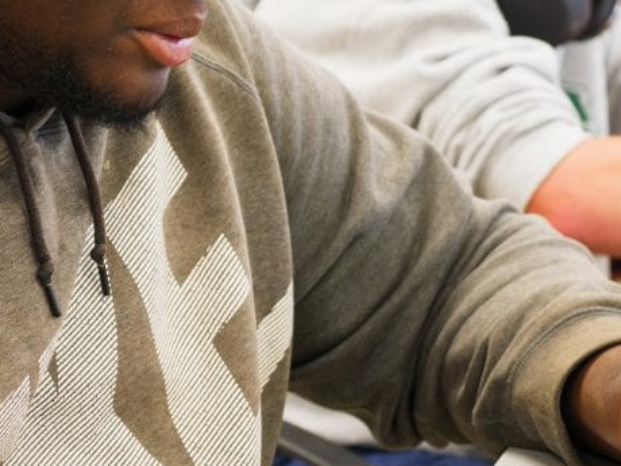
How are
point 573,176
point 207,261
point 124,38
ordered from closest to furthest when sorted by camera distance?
point 124,38 < point 207,261 < point 573,176

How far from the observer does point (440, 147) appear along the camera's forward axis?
1.61 meters

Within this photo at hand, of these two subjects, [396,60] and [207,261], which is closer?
[207,261]

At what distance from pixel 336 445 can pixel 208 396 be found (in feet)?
1.47

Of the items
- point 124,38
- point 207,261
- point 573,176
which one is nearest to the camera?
point 124,38

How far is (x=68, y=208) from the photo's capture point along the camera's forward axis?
0.96 m

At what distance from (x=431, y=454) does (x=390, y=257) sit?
0.44 m

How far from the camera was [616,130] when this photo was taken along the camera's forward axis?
1.99 meters

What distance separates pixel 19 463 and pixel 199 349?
179mm

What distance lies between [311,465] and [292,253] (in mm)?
353

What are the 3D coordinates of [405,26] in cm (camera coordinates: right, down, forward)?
(10, -22, 166)

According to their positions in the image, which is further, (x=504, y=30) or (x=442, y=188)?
(x=504, y=30)

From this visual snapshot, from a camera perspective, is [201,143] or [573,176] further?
[573,176]

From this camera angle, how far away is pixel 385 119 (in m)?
1.23

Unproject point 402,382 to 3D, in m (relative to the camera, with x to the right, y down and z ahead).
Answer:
(0.07, 0.11, 1.20)

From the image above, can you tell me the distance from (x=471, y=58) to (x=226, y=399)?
668 mm

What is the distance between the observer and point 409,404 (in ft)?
3.94

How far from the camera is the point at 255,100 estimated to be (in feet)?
3.65

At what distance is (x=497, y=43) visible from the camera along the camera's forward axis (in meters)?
1.63

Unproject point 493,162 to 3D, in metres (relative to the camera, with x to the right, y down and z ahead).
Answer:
(0.19, -0.07, 1.58)

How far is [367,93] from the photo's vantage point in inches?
64.8

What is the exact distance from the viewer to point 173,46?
876 mm

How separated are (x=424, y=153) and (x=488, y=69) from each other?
1.38 feet
